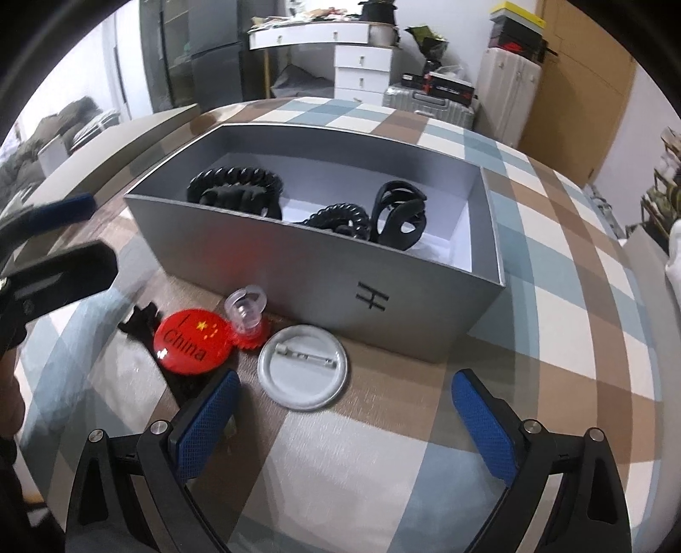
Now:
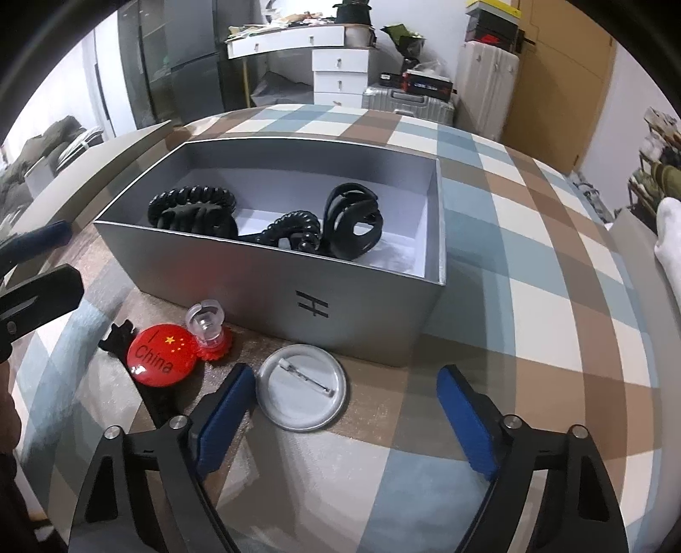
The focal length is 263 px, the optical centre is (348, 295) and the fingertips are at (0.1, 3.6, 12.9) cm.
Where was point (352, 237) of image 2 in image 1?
[399, 234]
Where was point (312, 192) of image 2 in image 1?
[352, 186]
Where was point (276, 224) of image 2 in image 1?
[319, 215]
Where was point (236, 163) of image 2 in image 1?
[272, 150]
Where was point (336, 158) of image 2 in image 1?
[373, 155]
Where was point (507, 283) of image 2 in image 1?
[532, 290]
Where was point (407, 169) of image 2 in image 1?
[448, 173]
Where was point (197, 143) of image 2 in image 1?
[233, 126]
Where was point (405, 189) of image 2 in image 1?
[446, 191]
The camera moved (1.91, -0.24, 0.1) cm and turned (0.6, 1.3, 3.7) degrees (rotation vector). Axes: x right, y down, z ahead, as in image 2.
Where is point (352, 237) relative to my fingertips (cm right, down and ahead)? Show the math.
Same point in image 1: (399, 234)
Lens distortion: small
With the camera's turn undone = (399, 234) rotated by (-0.6, -1.3, -3.7) degrees = (389, 234)
Disparity in x = 389 - 352 = 37 px
Pixels from centre = 389 - 348 = 41 px
Depth = (focal length * move right - pixels from centre * move ahead) / disparity = (263 * 1.91 - 41 * 0.1) / 37 = (502.33 - 4.1) / 37 = 498.23 / 37 = 13.5 cm
Right of the camera = (x - centre x) * depth / focal length = (352 - 348) * 13.5 / 263 = 0.2 cm
Down from the camera = (y - centre y) * depth / focal length = (237 - 295) * 13.5 / 263 = -3.0 cm
Offset = (right, down, depth) - fingertips = (0.2, -3.0, 13.5) - (0.1, 3.6, 12.9) = (0.1, -6.6, 0.6) cm
Between the fingers? no
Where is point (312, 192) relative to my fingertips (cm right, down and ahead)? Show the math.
Same point in image 1: (352, 186)
Lens distortion: too large to triangulate
Depth ≈ 16.6 cm
Right of the camera ≈ -2.4 cm
Down from the camera ≈ -7.0 cm
Offset = (right, down, depth) - fingertips = (-2.4, -7.0, 16.6) - (0.1, 3.6, 12.9) = (-2.5, -10.6, 3.7) cm
Between the fingers? no
